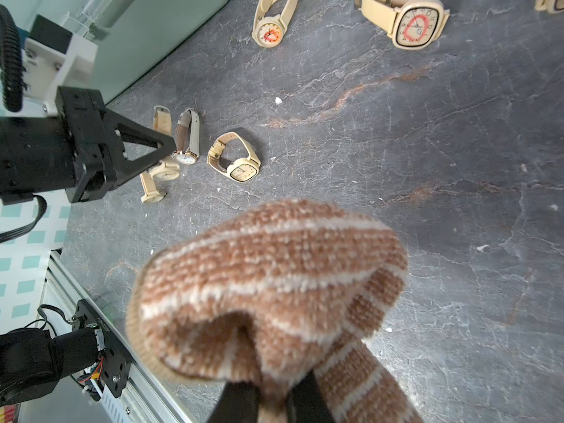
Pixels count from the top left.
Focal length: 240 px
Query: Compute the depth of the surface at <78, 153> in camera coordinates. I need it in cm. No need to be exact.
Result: 18 centimeters
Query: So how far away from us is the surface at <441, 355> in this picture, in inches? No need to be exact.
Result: 8 inches
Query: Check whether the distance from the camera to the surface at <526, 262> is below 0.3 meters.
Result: yep
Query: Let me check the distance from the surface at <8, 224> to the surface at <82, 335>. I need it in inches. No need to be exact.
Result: 13 inches
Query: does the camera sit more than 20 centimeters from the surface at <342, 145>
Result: yep
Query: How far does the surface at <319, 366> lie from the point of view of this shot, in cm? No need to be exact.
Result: 8 centimeters
